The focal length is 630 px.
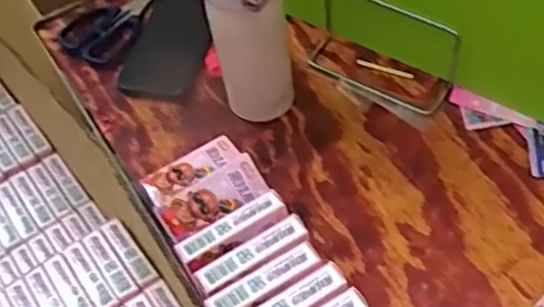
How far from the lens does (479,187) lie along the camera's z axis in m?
0.56

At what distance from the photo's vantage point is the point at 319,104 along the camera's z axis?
645 mm

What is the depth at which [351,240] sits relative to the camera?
1.798 ft

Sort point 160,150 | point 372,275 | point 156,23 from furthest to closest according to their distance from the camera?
point 156,23
point 160,150
point 372,275

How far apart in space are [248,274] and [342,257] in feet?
0.34

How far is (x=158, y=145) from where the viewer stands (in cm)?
64.1

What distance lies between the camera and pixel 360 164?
595mm

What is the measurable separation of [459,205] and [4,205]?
531 millimetres

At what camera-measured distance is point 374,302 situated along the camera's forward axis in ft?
1.68

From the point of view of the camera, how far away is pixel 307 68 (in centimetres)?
67.6

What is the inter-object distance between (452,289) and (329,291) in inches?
4.98

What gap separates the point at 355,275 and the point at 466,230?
10.7 centimetres

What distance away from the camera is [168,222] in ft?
1.74

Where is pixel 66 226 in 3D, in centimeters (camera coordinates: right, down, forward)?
(-23.8, 8.7, 74.4)

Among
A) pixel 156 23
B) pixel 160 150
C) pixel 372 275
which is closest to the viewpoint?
pixel 372 275

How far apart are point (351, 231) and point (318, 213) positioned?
3.5 centimetres

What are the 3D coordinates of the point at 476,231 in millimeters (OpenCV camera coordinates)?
(180, 69, 535)

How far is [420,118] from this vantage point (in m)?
0.61

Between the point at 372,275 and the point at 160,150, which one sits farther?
the point at 160,150

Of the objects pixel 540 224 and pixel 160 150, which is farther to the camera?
pixel 160 150

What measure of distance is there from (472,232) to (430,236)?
3.7 centimetres

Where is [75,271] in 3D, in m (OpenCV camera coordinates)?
(-0.192, 0.117, 0.624)
